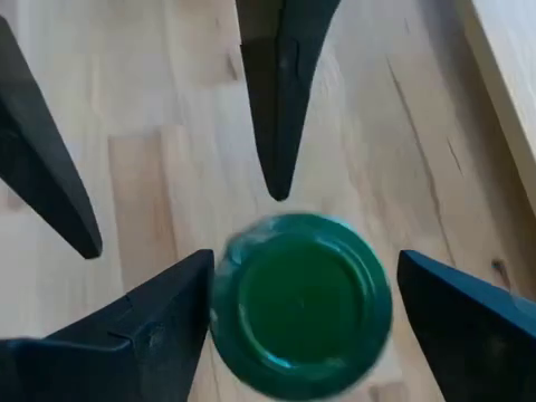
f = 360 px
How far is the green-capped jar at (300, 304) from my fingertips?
About 2.5 cm.
